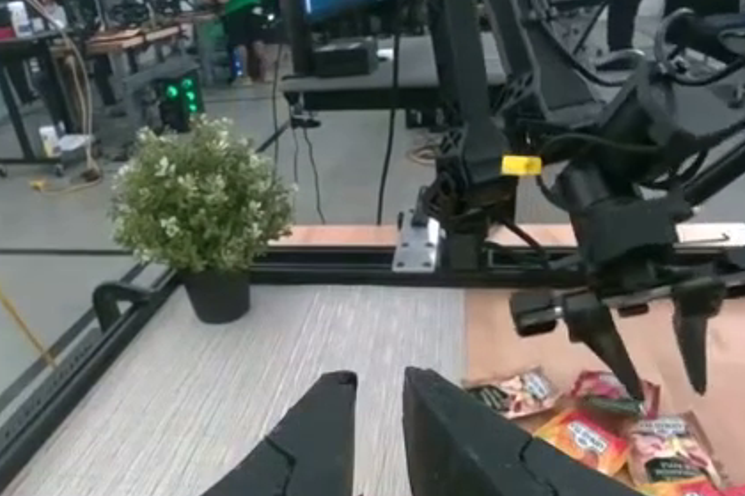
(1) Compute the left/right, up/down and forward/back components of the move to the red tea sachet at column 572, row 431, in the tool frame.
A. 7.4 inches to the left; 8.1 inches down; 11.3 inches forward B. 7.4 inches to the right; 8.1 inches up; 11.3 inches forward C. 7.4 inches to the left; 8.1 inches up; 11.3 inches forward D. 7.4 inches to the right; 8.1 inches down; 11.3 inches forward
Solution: D. 7.4 inches to the right; 8.1 inches down; 11.3 inches forward
